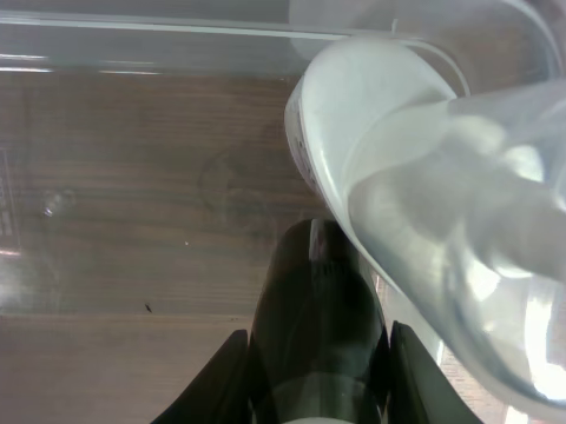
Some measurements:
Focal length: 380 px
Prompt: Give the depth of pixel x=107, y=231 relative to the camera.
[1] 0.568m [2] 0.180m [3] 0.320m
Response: 2

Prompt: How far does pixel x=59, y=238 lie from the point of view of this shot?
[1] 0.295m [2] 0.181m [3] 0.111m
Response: 2

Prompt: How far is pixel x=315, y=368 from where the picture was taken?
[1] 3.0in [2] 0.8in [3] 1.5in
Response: 1

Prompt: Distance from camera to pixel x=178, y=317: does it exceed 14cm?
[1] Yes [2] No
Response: 1

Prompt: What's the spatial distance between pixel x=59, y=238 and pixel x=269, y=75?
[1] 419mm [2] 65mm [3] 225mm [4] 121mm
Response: 4

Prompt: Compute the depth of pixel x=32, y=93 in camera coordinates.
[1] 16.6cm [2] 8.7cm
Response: 1

